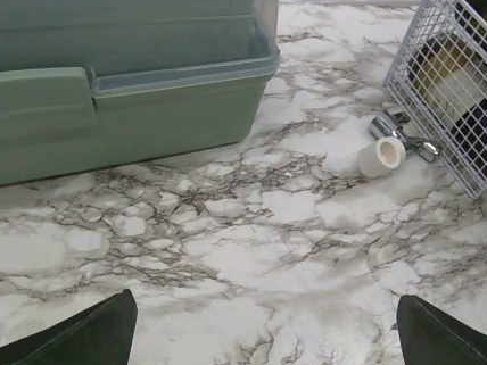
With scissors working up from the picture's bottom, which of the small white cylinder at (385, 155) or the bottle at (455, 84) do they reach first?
The small white cylinder.
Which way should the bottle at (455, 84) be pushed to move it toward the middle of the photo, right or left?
Left.
